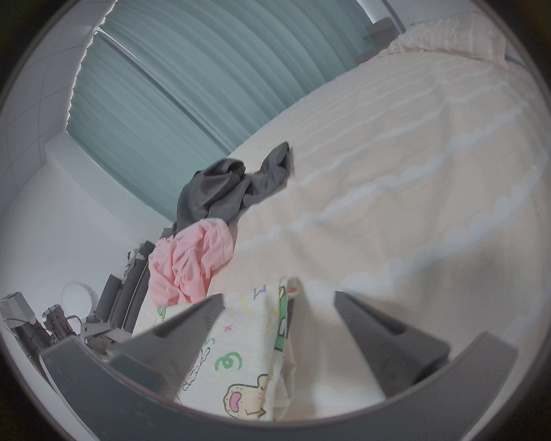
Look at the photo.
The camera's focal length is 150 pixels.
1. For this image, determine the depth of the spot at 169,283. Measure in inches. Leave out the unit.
8.3
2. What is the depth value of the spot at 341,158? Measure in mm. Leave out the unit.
180
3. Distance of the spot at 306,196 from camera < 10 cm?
no
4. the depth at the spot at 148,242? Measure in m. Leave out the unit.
1.664
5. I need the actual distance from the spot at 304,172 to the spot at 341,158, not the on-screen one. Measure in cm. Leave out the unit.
5.9
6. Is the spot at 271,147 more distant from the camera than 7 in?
yes
